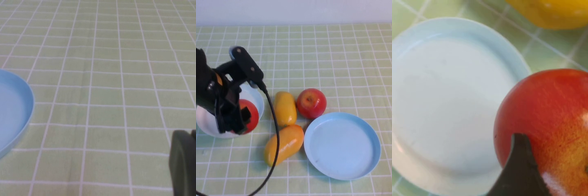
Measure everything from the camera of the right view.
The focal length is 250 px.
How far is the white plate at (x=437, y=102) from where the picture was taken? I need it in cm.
Approximately 28.3 cm.
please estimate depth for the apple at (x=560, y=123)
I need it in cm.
Approximately 11.4 cm.
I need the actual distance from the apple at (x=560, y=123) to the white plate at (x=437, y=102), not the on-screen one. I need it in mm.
Approximately 192 mm.
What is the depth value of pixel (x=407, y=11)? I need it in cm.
Approximately 28.8 cm.
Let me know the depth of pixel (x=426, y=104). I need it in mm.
Approximately 286 mm.
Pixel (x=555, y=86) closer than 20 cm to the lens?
Yes.
